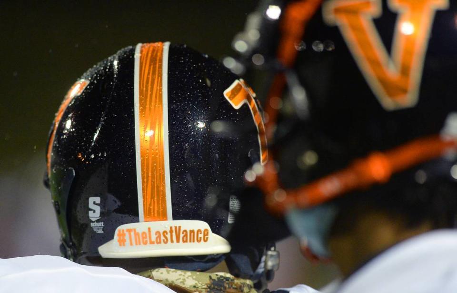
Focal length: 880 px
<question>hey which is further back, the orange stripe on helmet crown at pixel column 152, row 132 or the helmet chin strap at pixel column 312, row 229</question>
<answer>orange stripe on helmet crown</answer>
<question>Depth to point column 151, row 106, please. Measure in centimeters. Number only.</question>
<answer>99.6</answer>
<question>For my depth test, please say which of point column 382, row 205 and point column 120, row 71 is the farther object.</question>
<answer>point column 120, row 71</answer>
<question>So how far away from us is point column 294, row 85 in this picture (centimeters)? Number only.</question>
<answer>75.6</answer>
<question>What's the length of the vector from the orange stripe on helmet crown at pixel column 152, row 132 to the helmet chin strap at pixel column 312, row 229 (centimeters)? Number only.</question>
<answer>30.0</answer>
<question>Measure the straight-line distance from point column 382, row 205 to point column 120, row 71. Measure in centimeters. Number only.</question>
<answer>42.7</answer>
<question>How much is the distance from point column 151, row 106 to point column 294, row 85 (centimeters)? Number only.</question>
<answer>28.0</answer>
